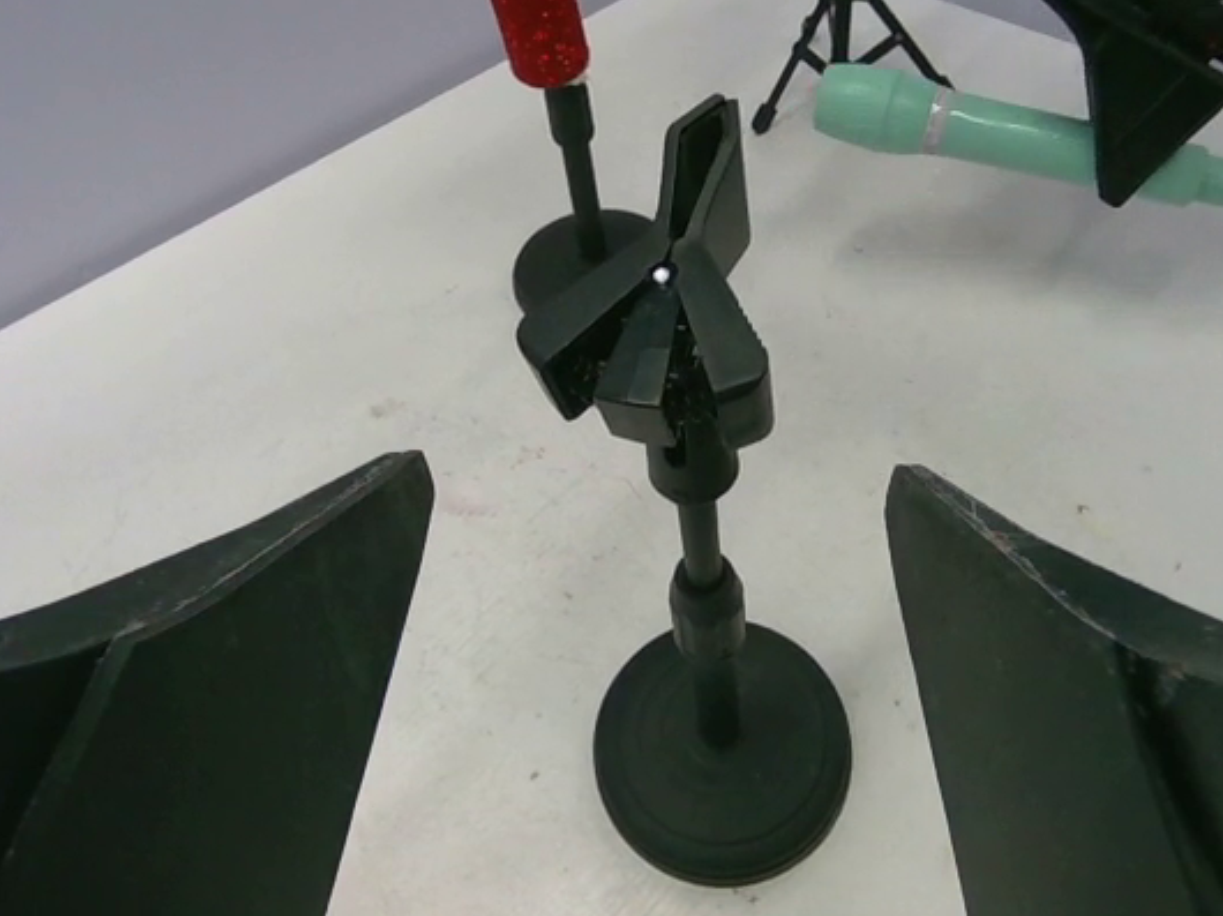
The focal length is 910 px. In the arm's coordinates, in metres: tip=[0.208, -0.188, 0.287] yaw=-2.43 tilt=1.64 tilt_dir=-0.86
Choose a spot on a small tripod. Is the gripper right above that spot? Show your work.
Small tripod: pixel (721, 727)
Spot straight below the gripper: (711, 905)
Offset right in the picture ≈ 0.005 m
Offset up in the picture ≈ 0.054 m
Picture right, in the arm's axes = (cos(yaw), sin(yaw)) = (cos(-2.43), sin(-2.43)) = (-0.757, -0.653)
Picture up, in the arm's axes = (-sin(yaw), cos(yaw)) = (0.653, -0.757)
Move = offset right * picture right + offset up * picture up = 0.005 * (-0.757, -0.653) + 0.054 * (0.653, -0.757) = (0.031, -0.044) m
Goal = tip + move = (0.208, -0.188) + (0.031, -0.044) = (0.239, -0.232) m
Distance to move = sqrt(0.031^2 + (-0.044)^2) = 0.054 m
Lined up (within 0.02 m)? 0.054 >= 0.02, so no
